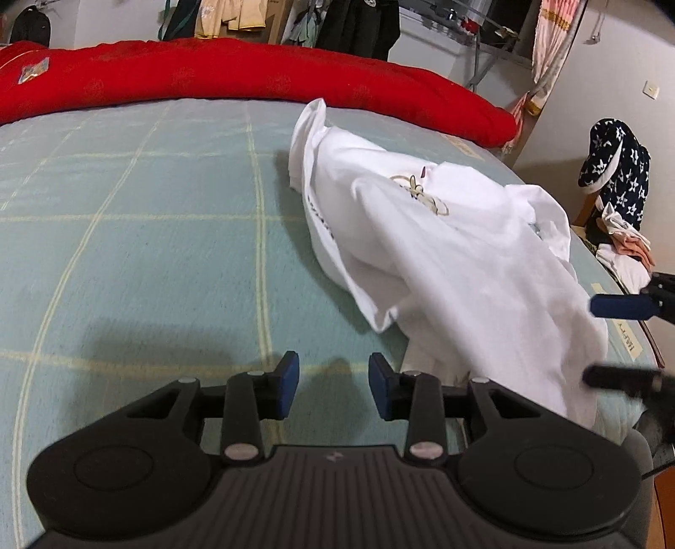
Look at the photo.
**What depth would a depth sensor at the camera report for the spot at pixel (294, 76)?**
55.5 cm

**how far is it the spot at pixel (294, 76) to the spot at pixel (486, 237)**
52.1 cm

**How far away does the spot at pixel (525, 202) sit from the point where this was shot?**
44.9 cm

**The spot at pixel (510, 117) further away than the spot at pixel (486, 237)? Yes or no?**
yes

